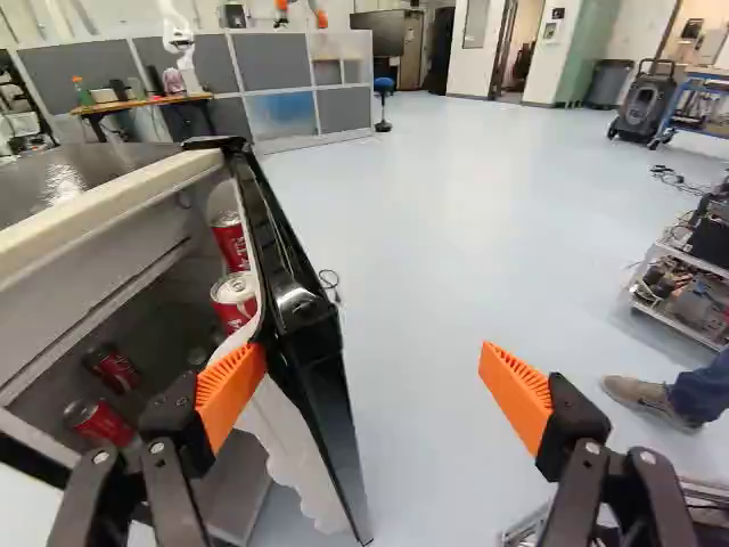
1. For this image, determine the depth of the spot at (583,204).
It's 2.115 m away.
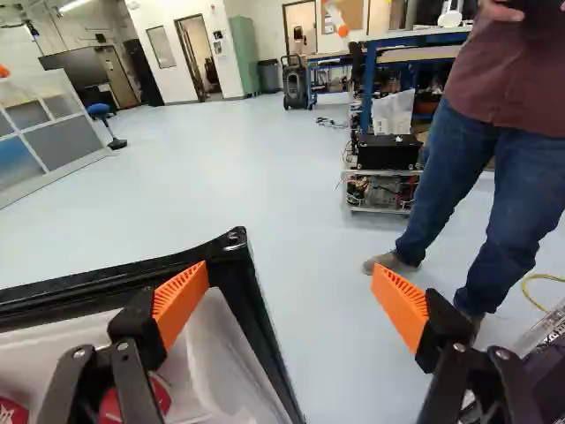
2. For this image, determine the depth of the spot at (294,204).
It's 1.647 m away.
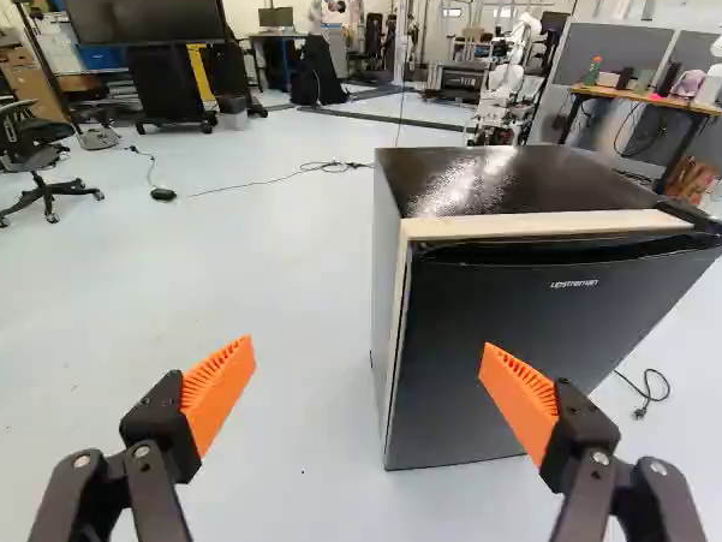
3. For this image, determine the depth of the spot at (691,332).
It's 1.190 m away.
